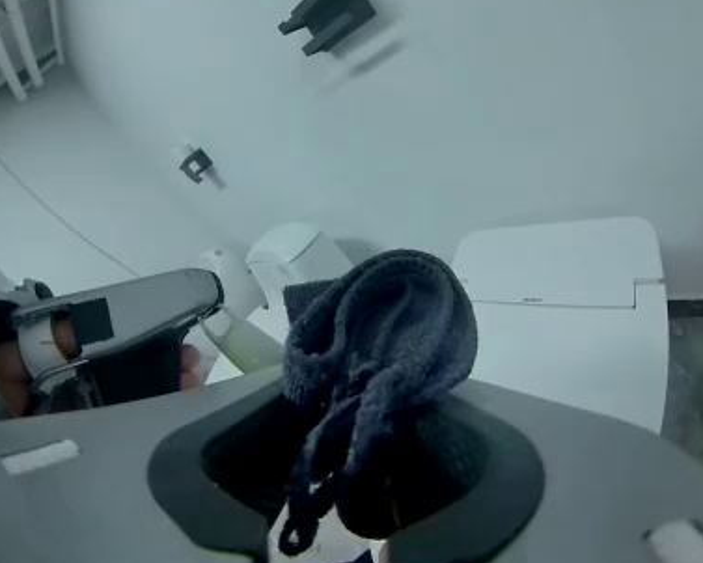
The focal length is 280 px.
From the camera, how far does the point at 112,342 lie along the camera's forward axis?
10.7 centimetres

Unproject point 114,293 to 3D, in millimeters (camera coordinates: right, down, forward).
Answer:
(-108, 10, 108)

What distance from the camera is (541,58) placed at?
334mm

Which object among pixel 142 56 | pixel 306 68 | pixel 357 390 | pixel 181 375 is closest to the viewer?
pixel 357 390

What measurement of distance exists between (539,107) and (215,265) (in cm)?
177.0

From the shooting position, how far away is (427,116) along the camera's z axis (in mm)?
549

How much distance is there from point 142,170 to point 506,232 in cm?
260.8

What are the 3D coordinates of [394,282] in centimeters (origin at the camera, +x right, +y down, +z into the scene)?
(1.5, 0.1, 9.6)

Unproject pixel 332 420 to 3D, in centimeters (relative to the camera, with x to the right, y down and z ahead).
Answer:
(-0.5, 4.2, 8.2)

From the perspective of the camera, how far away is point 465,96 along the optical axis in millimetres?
467

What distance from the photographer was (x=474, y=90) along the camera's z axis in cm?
44.8

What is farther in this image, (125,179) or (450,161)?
(125,179)

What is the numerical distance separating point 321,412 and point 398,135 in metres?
0.688

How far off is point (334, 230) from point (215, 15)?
884 mm

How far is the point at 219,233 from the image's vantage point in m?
2.124

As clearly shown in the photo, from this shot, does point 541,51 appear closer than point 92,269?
Yes

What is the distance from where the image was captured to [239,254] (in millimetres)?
2190

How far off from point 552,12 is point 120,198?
106.70 inches

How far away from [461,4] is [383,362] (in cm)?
57.5

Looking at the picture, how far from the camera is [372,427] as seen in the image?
0.078m

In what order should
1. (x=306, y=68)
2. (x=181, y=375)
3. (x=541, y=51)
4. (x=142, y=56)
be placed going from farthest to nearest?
(x=142, y=56)
(x=306, y=68)
(x=541, y=51)
(x=181, y=375)

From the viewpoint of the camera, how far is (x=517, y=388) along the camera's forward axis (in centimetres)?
38.5
